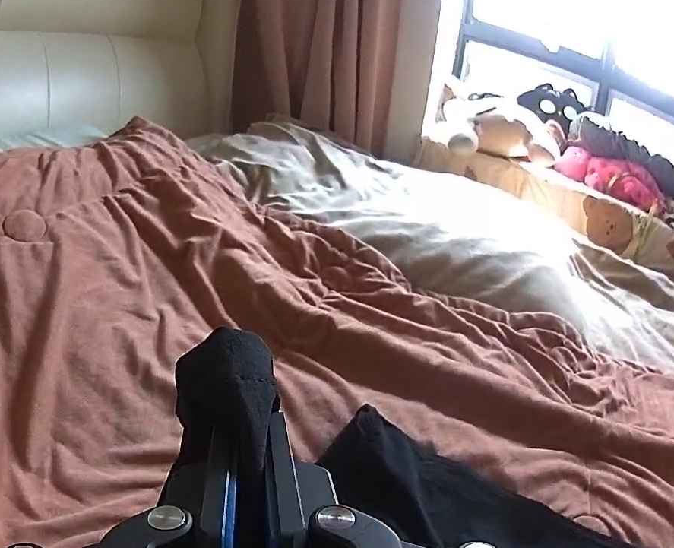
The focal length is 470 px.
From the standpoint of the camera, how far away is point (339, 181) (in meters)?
1.007

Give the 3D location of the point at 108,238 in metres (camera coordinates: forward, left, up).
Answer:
(0.535, 0.283, 0.048)

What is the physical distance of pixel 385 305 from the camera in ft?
2.270

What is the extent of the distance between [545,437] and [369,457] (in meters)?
0.234

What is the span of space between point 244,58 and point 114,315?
118.2 cm

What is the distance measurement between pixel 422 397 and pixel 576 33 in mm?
2097

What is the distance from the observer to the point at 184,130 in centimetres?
124.2

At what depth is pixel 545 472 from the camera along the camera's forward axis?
0.429m

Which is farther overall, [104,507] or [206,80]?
[206,80]

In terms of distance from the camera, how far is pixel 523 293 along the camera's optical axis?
2.492 ft

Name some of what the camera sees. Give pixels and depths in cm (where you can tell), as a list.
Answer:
- black pants (507, 544)
- bed (89, 323): 44.0 cm

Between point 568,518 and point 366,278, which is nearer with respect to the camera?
point 568,518

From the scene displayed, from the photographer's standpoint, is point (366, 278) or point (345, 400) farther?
point (366, 278)

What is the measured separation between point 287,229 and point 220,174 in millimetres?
171

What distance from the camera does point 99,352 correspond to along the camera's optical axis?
428 mm

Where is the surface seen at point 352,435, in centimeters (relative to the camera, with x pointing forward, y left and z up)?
(41.5, -1.8, -14.8)

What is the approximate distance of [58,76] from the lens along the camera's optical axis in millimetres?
766

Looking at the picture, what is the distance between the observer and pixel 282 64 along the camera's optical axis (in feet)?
4.399
